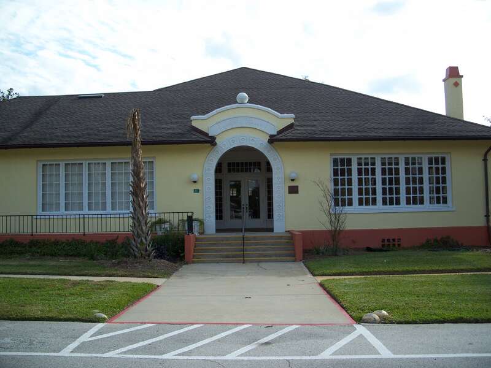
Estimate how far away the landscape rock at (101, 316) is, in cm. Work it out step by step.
Edges: (93, 315), (108, 318)
Actual span ≈ 22.9 cm
Span in the image = √((108 − 93)² + (318 − 315)²) = 15 px
Focal length ≈ 520 px
Distance from the camera = focal length × actual span ÷ span in the image = 520 × 22.9 ÷ 15 = 793.9 cm
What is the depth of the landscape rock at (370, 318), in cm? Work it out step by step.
Edges: (360, 319), (380, 319)
Actual span ≈ 28.3 cm
Span in the image = 380 − 360 = 20 px
Distance from the camera = focal length × actual span ÷ span in the image = 520 × 28.3 ÷ 20 = 735.8 cm
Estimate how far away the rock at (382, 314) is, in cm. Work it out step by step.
Edges: (373, 312), (389, 316)
Actual span ≈ 25.5 cm
Span in the image = √((389 − 373)² + (316 − 312)²) = 16 px
Distance from the camera = focal length × actual span ÷ span in the image = 520 × 25.5 ÷ 16 = 828.8 cm
